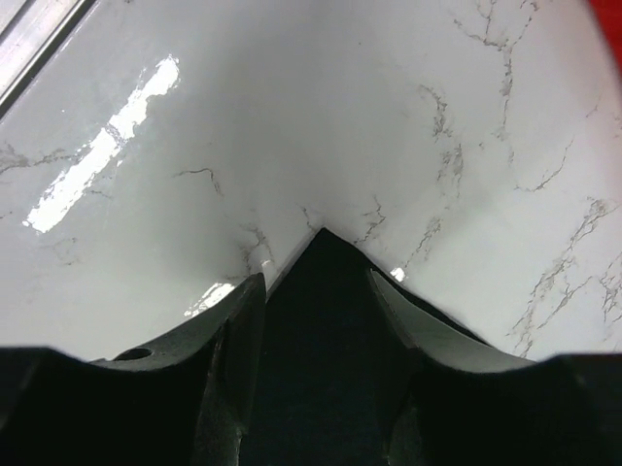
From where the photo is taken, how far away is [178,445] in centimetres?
6.4

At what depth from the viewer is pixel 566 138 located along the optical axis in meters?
0.156

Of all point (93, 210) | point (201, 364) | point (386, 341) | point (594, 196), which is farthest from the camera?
point (594, 196)

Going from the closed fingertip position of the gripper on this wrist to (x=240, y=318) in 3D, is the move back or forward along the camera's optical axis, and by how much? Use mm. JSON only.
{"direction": "back", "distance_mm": 46}

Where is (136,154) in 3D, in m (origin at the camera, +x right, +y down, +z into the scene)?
(-0.057, -0.025, 0.120)

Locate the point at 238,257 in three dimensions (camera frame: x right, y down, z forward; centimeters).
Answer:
(-3.0, 0.9, 14.5)

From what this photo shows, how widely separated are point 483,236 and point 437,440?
0.122 metres

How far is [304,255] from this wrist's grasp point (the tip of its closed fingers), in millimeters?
11

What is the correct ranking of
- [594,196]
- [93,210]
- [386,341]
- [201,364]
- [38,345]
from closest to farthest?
1. [201,364]
2. [386,341]
3. [93,210]
4. [38,345]
5. [594,196]

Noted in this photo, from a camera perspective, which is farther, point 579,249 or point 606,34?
point 579,249

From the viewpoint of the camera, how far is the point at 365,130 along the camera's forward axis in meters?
0.135

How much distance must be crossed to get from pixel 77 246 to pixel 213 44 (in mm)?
81

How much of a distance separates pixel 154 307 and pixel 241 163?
6.6cm

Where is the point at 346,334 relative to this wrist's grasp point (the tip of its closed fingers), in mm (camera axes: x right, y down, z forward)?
(15, 27, 26)

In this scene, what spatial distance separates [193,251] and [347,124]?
7.2 cm

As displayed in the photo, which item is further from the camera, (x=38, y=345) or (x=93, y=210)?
(x=38, y=345)

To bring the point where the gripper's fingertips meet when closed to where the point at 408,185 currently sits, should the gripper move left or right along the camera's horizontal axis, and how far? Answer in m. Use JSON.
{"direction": "right", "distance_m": 0.038}

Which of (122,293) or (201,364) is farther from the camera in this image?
(122,293)

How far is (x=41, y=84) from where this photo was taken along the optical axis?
106 millimetres

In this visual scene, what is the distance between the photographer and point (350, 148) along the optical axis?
136mm

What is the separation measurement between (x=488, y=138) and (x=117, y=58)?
0.131m

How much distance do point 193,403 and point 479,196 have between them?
0.449ft

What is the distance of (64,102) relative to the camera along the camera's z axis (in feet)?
0.358

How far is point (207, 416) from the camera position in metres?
0.074

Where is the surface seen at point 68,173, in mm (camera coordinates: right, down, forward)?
(-77, -19, 118)

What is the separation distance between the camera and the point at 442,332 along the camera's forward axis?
0.288 ft

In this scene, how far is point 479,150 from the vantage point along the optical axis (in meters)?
0.149
